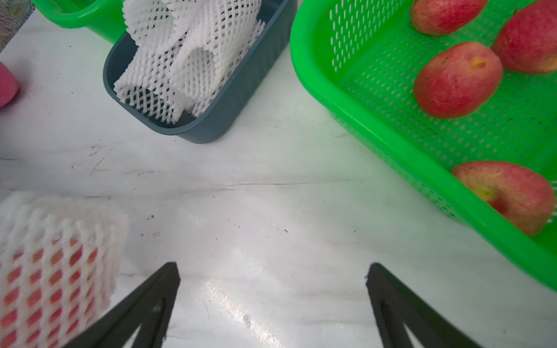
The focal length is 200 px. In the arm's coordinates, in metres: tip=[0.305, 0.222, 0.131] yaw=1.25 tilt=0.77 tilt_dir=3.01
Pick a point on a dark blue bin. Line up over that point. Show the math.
Dark blue bin: pixel (202, 129)
Spot straight below the gripper: (292, 252)
Error right in the picture: about -0.087 m
Error up in the picture: about 0.114 m
Picture right, in the arm's axes = (cos(yaw), sin(yaw)) = (cos(1.25), sin(1.25)) = (0.315, 0.949)
Picture up, in the arm's axes = (-sin(yaw), cos(yaw)) = (-0.949, 0.315)
Move = error right * picture right + error up * picture up = -0.087 * (0.315, 0.949) + 0.114 * (-0.949, 0.315) = (-0.136, -0.047) m
Goal = tip + move = (0.305, 0.222) + (-0.136, -0.047) = (0.169, 0.175) m
Distance to move = sqrt((-0.136)^2 + (-0.047)^2) = 0.144 m
Already lined up (within 0.02 m)? 0.144 >= 0.02, so no
